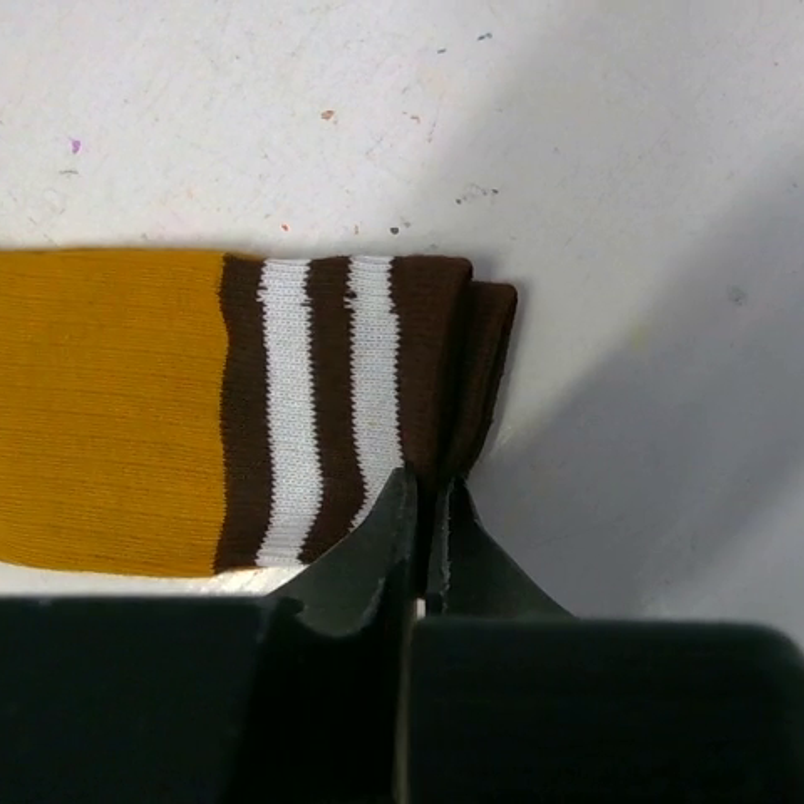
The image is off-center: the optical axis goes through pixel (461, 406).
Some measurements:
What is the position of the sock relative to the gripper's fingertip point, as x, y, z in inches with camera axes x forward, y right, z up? 0.5, -2.5, 0.6
